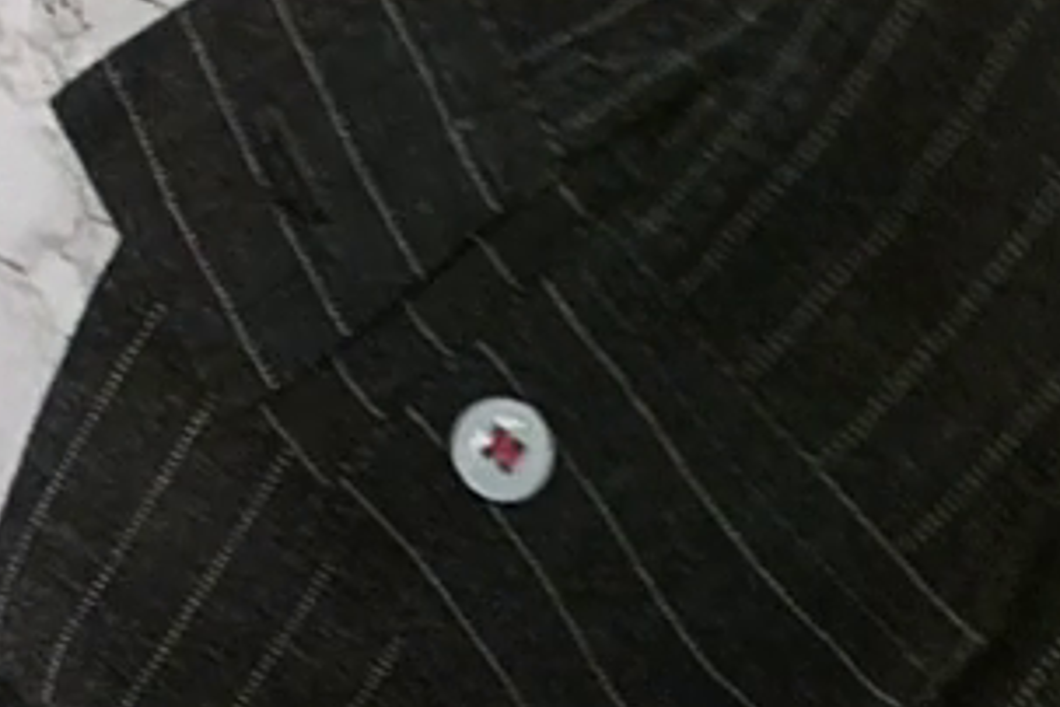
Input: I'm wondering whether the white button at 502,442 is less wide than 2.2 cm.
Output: Yes
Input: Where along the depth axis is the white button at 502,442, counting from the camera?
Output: 13.2 cm
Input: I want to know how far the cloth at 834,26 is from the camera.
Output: 12.0 cm
